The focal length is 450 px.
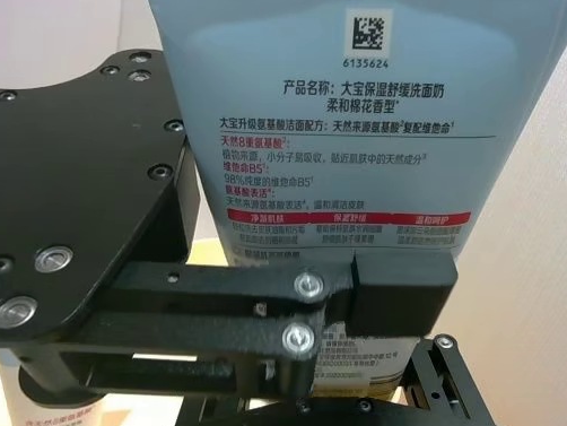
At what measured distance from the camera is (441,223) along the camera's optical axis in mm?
83

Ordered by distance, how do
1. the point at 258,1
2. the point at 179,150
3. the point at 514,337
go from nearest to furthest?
the point at 258,1, the point at 179,150, the point at 514,337

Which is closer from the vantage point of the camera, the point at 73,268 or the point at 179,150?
the point at 73,268

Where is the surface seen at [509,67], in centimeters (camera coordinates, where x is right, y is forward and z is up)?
(3.3, 6.4, 2.1)

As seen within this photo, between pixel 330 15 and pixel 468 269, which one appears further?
pixel 468 269

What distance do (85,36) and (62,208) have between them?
0.611 metres

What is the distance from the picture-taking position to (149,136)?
98 mm

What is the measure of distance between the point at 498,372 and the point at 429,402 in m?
0.227

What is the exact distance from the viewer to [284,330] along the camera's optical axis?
0.240 ft

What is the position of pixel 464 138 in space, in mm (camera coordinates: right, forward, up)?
(30, 71, 12)

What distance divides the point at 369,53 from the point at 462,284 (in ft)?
0.969

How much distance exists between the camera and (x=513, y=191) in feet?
0.942

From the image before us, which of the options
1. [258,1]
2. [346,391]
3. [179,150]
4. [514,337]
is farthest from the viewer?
[514,337]

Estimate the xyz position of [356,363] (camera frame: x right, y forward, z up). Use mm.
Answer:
(20, 119, -41)

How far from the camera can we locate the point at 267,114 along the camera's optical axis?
0.072m

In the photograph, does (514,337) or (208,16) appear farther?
(514,337)

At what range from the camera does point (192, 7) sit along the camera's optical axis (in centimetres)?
6.2

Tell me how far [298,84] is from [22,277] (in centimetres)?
5.4

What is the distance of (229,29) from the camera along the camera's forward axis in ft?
0.209

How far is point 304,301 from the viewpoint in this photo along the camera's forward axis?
7.5 centimetres

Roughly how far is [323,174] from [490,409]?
0.320 m

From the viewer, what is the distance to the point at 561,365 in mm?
281

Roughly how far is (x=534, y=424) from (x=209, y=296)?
1.057 feet
